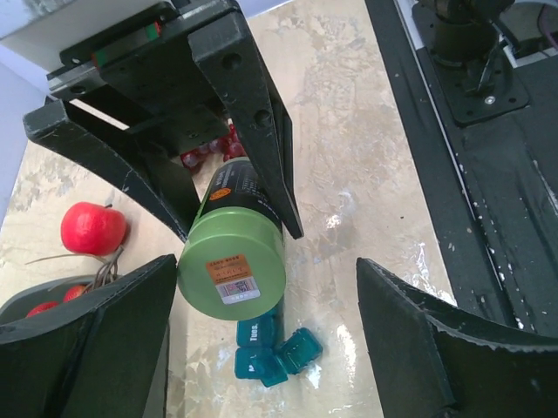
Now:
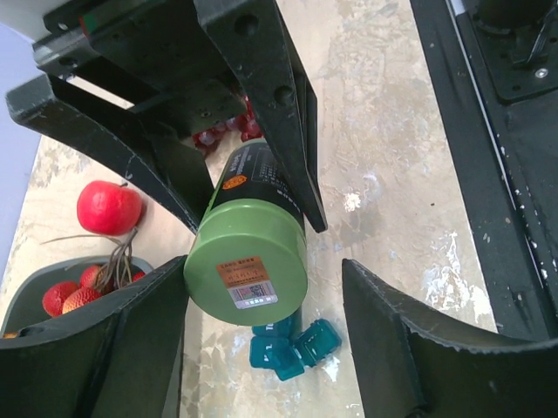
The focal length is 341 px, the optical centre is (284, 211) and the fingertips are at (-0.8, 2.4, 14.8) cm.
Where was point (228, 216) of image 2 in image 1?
[216, 220]
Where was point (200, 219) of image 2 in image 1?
[190, 226]
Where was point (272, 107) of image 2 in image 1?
[253, 128]
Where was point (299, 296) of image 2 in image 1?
[279, 291]
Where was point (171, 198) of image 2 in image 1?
[163, 208]
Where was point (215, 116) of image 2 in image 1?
[201, 137]
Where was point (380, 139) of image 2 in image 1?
[353, 159]
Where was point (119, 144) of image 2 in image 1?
[119, 160]
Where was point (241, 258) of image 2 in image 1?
[228, 256]
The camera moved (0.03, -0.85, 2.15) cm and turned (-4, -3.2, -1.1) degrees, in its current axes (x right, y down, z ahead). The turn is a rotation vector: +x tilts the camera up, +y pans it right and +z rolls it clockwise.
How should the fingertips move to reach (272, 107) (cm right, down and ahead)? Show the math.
Match in image 1: (253, 128)
Lens distortion: small
With the camera's turn undone = (253, 128) rotated by (4, 3.2, 1.1) degrees = (274, 102)
Parallax in y = 102 - 107 = -5 px, too small to triangulate
Estimated depth: about 13.4 cm
Right of the camera = (x - centre x) * depth / focal length = (272 - 284) * 13.4 / 341 = -0.5 cm
Down from the camera = (y - centre y) * depth / focal length = (107 - 211) * 13.4 / 341 = -4.1 cm
Offset = (right, down, depth) - fingertips = (-0.5, -4.1, 13.4) - (-0.8, 2.4, 14.8) = (0.3, -6.5, -1.4) cm
Between the fingers? no
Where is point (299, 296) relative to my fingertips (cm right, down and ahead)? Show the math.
Match in image 1: (279, 291)
Lens distortion: small
With the camera's turn undone = (279, 291) rotated by (4, 3.2, 1.1) degrees = (297, 266)
Parallax in y = 266 - 296 = -30 px
Pixels from centre = 266 - 211 = 55 px
Depth = (focal length * move down - pixels from centre * move ahead) / parallax = (341 * (-0.85) - 55 * 2.15) / (-30) = (-289.85 - 118.25) / (-30) = -408.1 / (-30) = 13.6 cm
Right of the camera = (x - centre x) * depth / focal length = (299 - 284) * 13.6 / 341 = 0.6 cm
Down from the camera = (y - centre y) * depth / focal length = (296 - 211) * 13.6 / 341 = 3.4 cm
Offset = (right, down, depth) - fingertips = (0.6, 3.4, 13.6) - (-0.8, 2.4, 14.8) = (1.4, 1.0, -1.2) cm
Between the fingers? yes
